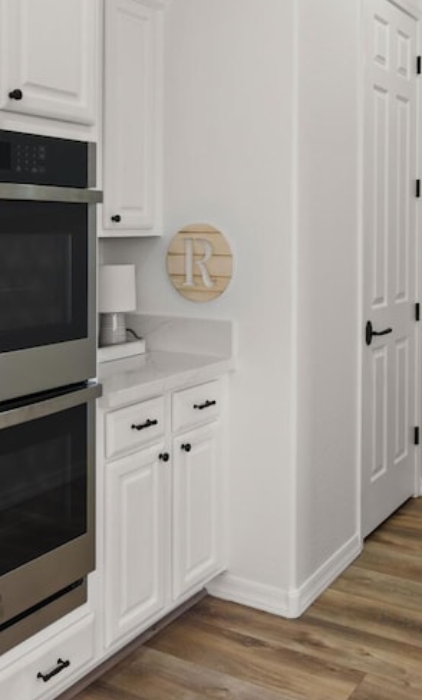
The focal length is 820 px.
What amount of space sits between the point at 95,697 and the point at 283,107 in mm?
1897

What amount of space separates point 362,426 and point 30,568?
5.38ft

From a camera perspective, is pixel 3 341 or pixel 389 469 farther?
pixel 389 469

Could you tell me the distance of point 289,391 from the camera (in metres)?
2.86

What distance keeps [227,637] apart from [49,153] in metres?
1.70

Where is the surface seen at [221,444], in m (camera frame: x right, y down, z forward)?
(0.04, 0.32, 3.01)

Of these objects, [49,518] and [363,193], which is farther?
[363,193]

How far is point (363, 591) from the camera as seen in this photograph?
3176 mm

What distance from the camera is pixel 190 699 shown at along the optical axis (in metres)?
2.53

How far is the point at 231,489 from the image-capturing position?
120 inches

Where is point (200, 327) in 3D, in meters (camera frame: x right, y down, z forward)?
(-0.04, -0.09, 3.01)

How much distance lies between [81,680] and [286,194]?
5.29ft

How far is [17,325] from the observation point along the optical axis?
6.81ft

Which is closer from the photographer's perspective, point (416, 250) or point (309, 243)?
point (309, 243)

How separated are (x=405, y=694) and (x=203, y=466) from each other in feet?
3.02

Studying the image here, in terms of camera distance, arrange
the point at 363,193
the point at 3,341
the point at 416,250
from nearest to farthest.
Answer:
the point at 3,341
the point at 363,193
the point at 416,250

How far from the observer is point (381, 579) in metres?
3.27

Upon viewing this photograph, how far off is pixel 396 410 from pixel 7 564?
2.19m

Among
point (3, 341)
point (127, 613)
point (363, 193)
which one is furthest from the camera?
point (363, 193)

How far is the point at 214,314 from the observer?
300 cm

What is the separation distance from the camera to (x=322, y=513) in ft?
10.3

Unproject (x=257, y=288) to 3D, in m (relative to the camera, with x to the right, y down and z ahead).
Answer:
(0.17, -0.22, 2.87)

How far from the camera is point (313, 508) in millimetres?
3050
